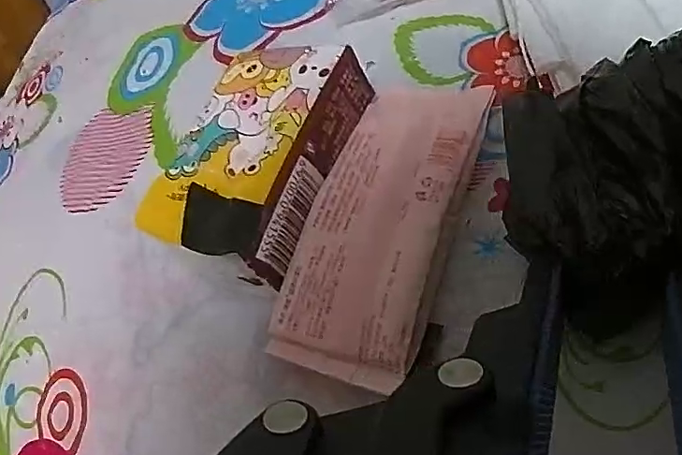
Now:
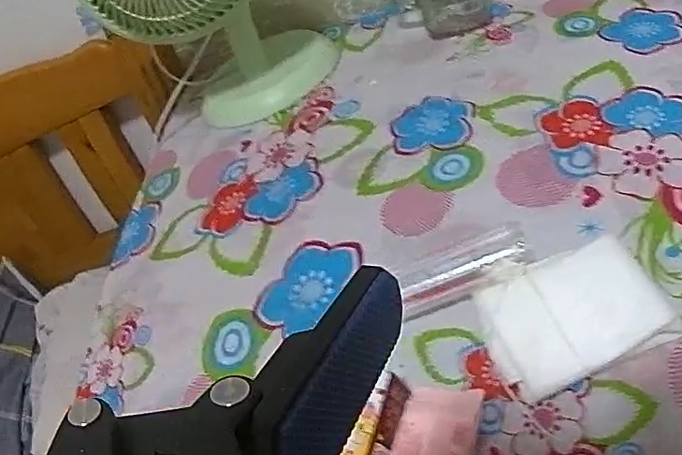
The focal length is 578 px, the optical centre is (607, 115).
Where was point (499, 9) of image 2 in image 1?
out of view
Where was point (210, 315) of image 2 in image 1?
[133, 38]
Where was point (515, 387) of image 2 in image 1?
[548, 76]
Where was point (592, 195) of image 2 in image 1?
out of view
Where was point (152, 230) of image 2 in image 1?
out of view
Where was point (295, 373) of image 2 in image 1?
on the gripper
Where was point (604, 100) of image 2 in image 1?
out of view
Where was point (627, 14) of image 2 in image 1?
out of view
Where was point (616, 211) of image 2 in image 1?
out of view
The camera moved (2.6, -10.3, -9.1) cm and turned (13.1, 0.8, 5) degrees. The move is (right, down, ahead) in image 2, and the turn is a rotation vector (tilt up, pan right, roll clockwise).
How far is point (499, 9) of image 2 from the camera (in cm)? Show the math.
Match in image 1: out of view, so can't triangulate
Depth ≈ 63.1 cm
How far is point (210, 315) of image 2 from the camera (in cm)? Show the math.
Match in image 1: (133, 38)
Lens distortion: too large to triangulate
Depth ≈ 30.3 cm
